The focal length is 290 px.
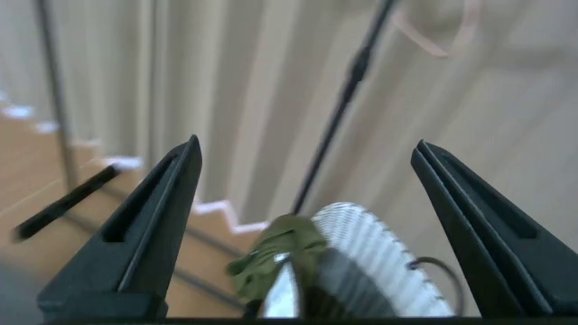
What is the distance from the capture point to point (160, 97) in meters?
0.997

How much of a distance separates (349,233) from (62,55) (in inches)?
42.12

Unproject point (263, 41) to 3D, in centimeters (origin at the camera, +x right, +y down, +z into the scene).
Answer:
(-6.4, -33.2, 79.5)

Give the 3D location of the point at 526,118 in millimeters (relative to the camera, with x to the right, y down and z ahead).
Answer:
(638, -119, 769)

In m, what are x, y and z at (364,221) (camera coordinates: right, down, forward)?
(0.195, 0.147, 0.735)

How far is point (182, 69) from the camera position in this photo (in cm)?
90.1

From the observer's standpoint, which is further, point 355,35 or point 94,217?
point 94,217

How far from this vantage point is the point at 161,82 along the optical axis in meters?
0.963

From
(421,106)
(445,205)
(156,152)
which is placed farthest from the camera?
(156,152)

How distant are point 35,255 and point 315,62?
982mm

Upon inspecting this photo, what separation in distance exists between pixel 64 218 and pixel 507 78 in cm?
135.5

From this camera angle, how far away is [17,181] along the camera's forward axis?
0.994 m

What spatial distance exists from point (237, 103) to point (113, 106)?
18.27 inches

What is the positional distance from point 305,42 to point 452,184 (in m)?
0.715

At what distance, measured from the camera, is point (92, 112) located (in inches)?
43.65

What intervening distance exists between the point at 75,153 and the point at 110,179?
7.68 inches

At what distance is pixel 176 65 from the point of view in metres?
0.898

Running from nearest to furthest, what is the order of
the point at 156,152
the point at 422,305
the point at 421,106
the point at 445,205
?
the point at 445,205, the point at 422,305, the point at 421,106, the point at 156,152

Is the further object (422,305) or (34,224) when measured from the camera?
(34,224)

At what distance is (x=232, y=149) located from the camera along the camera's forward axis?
1049mm

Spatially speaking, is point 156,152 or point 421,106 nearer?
point 421,106

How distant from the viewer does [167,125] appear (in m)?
1.062

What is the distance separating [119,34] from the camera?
2.814 ft
